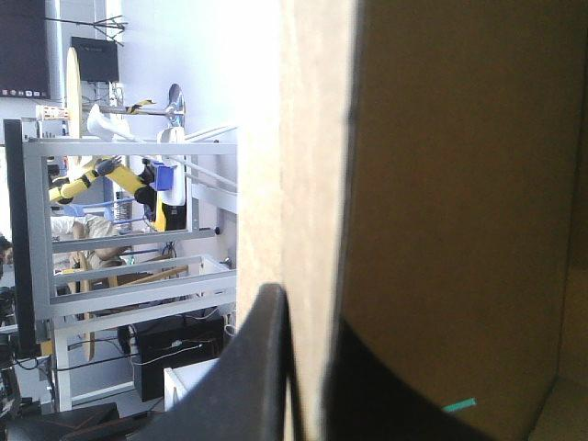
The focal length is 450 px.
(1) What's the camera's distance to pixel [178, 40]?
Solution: Approximately 270.2cm.
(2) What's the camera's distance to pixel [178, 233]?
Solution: Approximately 233.2cm.
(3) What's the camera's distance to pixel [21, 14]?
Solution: Approximately 355.0cm.
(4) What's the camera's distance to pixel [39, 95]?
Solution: Approximately 365.9cm.
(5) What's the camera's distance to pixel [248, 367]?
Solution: Approximately 7.9cm.
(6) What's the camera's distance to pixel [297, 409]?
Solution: Approximately 8.7cm.
